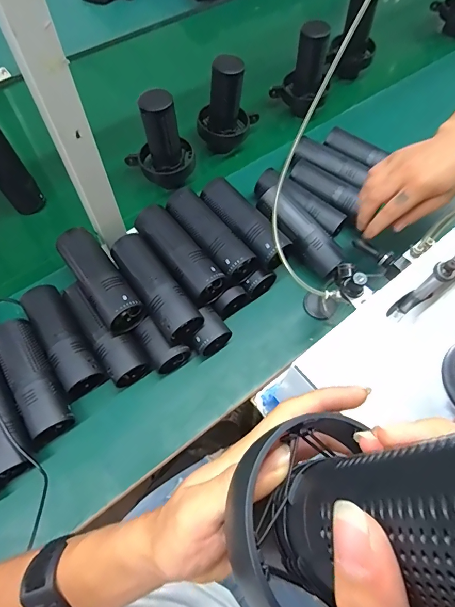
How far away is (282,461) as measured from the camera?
19.1 cm

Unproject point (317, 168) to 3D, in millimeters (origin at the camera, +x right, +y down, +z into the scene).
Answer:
(159, -239, 678)

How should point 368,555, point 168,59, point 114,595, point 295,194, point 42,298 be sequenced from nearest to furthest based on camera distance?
point 368,555 → point 114,595 → point 42,298 → point 295,194 → point 168,59

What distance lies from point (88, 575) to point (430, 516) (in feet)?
0.782

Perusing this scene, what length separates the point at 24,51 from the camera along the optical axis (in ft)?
1.102

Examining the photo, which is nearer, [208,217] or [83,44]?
[208,217]

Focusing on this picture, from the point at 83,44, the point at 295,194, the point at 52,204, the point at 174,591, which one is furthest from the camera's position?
the point at 83,44

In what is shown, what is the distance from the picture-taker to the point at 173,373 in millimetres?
558

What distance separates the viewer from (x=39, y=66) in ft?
1.162

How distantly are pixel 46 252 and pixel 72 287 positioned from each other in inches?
5.17

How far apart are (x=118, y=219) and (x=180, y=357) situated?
0.708 feet

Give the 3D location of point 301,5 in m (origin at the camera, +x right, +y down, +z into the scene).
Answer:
(0.206, -0.835, 1.078)

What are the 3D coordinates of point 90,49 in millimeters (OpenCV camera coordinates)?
(-326, -603, 914)

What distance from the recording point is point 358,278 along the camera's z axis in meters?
0.484

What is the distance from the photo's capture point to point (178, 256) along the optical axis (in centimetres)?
52.7

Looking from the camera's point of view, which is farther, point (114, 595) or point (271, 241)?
point (271, 241)

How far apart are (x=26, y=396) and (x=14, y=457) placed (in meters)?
0.071

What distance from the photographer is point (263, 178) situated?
2.183ft

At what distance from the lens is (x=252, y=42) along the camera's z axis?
1079mm

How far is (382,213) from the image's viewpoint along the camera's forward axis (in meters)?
0.509

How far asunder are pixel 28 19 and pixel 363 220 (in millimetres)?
428

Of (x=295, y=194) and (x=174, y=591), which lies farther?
(x=295, y=194)

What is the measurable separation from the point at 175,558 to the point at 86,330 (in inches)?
15.13
